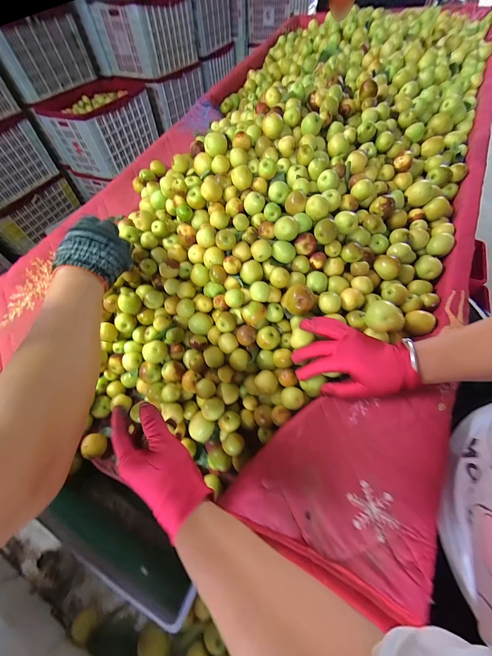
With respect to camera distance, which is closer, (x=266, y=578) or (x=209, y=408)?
(x=266, y=578)

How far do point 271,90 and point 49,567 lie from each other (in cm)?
94.3

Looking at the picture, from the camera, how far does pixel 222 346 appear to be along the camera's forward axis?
1.318 ft

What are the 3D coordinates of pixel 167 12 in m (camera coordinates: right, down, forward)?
(-0.408, -1.641, 1.280)

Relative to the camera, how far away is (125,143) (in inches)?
52.37

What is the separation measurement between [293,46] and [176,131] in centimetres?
68.5

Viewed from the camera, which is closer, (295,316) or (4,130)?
(295,316)

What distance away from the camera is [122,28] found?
4.157 ft

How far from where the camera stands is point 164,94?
1.48 metres

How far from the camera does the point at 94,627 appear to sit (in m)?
0.33

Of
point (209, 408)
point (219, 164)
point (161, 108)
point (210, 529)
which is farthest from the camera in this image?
point (161, 108)

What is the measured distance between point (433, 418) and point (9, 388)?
440 millimetres

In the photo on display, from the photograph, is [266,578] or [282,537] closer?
[266,578]

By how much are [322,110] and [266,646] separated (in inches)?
29.41

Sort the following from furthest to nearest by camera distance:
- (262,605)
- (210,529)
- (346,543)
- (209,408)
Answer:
(209,408), (346,543), (210,529), (262,605)

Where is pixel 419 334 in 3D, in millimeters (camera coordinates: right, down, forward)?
(268, 11, 381)

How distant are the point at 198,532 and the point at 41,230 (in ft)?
5.89

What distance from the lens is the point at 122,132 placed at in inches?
50.77

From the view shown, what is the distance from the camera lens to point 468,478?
25.0 centimetres

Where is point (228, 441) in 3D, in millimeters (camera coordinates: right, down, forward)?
(-26, 175, 380)

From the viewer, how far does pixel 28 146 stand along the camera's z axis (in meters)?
1.25

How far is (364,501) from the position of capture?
0.933 ft

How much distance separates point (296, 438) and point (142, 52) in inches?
80.62
